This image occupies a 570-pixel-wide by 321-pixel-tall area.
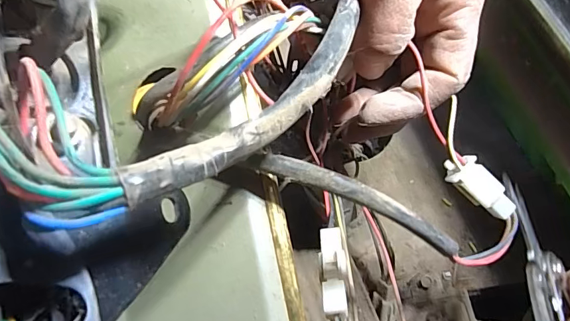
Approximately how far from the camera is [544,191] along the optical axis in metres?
0.305

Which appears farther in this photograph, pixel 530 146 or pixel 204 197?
pixel 530 146

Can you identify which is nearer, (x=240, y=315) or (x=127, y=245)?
(x=127, y=245)

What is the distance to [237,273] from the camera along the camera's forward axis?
0.163 metres

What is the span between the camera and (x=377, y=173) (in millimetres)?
326

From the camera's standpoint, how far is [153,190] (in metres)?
0.099

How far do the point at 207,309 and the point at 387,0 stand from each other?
0.137 metres

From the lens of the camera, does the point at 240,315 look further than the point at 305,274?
No

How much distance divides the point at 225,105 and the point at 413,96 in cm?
9.0

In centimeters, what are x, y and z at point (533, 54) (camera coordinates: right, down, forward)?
(13.9, -5.9, 22.9)

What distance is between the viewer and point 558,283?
190 mm

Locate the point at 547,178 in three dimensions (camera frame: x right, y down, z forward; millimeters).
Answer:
(195, 13, 303)

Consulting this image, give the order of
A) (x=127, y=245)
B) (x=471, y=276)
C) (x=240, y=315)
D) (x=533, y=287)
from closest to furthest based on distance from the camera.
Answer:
(x=127, y=245)
(x=240, y=315)
(x=533, y=287)
(x=471, y=276)

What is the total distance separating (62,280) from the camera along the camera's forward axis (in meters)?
0.110

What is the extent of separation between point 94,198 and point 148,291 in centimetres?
8.4

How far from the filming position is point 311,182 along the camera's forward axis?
157 mm

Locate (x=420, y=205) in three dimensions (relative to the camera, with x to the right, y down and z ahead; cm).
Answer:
(10.3, 3.4, 31.4)

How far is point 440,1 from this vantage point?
0.186 m

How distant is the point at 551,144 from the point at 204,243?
0.650 feet

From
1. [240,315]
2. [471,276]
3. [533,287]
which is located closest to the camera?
[240,315]

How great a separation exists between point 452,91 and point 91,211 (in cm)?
16.5

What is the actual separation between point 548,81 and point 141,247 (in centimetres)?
22.4

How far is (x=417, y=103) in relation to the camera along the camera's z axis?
198 mm
